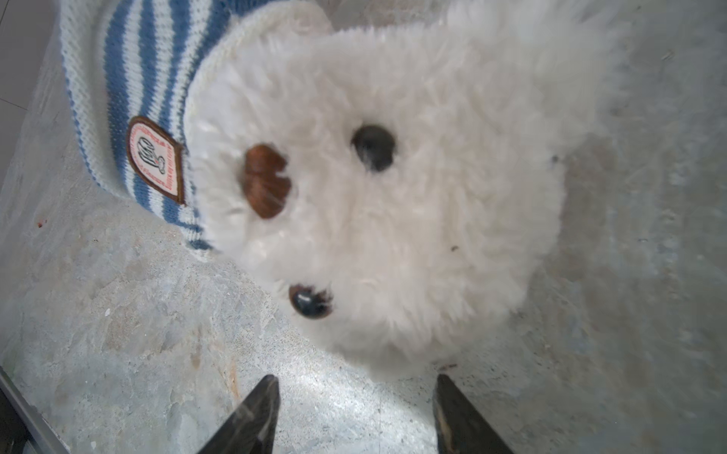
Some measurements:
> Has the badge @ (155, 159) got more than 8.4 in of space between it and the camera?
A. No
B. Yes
A
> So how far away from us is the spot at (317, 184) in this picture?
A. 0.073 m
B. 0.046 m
A
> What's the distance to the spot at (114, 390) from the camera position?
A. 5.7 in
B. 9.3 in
B
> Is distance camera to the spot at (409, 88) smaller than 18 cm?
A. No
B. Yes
B
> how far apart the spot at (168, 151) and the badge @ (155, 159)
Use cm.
1.1 cm
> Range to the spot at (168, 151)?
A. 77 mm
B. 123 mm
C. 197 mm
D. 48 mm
B
